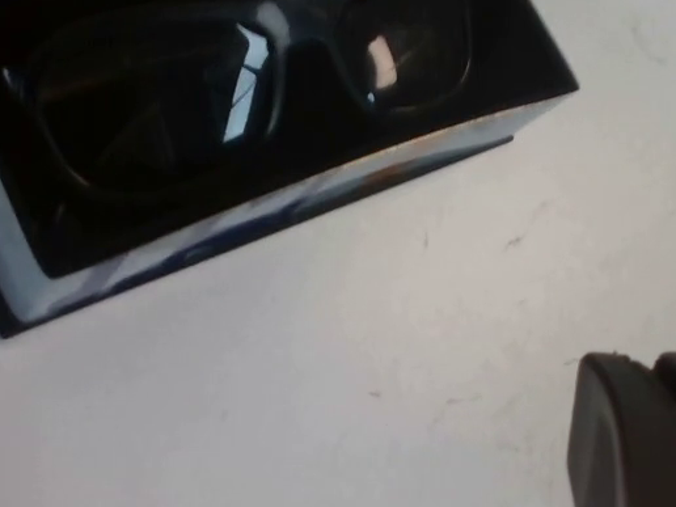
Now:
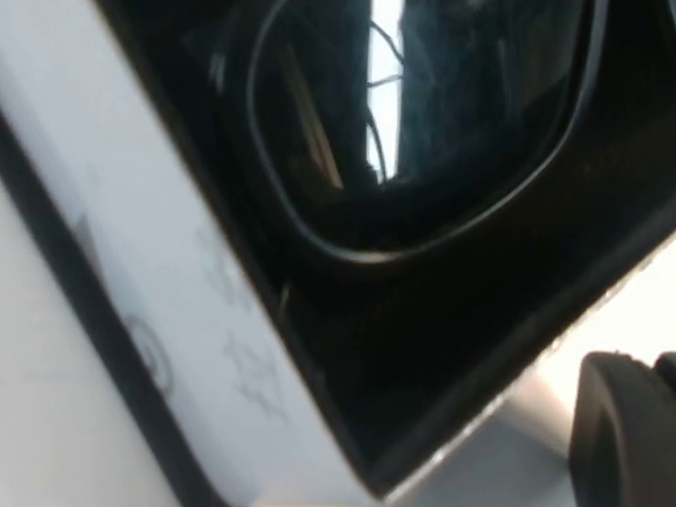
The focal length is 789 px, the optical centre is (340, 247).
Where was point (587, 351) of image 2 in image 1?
[295, 246]
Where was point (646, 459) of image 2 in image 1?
on the gripper
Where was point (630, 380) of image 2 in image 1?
on the gripper
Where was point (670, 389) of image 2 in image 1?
on the gripper
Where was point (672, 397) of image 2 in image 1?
on the gripper
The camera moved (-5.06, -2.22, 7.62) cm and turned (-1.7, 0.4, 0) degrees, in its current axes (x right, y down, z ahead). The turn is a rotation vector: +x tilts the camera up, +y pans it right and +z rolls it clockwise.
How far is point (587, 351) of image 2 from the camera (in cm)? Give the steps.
Match in image 1: (295, 246)
Lens distortion: small
Without the rotation = (295, 246) rotated by (1.7, -0.4, 0) degrees = (289, 223)
Parallax in x = 289 - 587 = -298 px
Pixels from centre = 289 - 340 = -51 px
Depth = (focal length * move right - pixels from centre * move ahead) / parallax = (789 * (-5.06) - (-51) * 7.62) / (-298) = (-3992.34 - (-388.62)) / (-298) = -3603.72 / (-298) = 12.1 cm
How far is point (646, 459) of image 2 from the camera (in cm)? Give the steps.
Match in image 1: it moves with the camera, so can't triangulate
Depth ~ 8.0 cm
